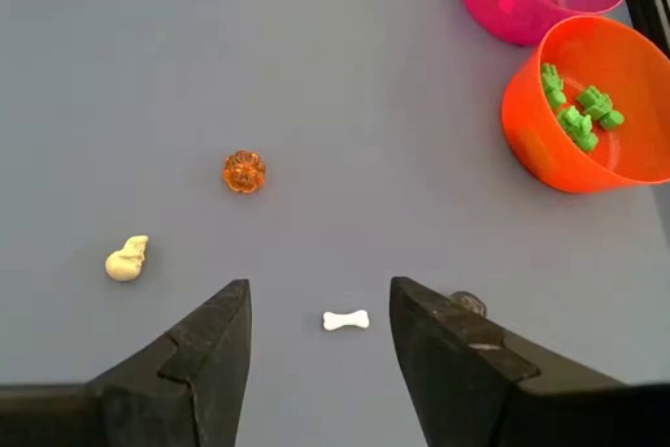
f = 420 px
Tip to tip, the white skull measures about 0.8 inches.
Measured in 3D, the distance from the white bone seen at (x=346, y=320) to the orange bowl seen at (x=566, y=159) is 6.6 inches.
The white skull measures 0.6 inches across.
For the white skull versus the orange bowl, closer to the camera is the white skull.
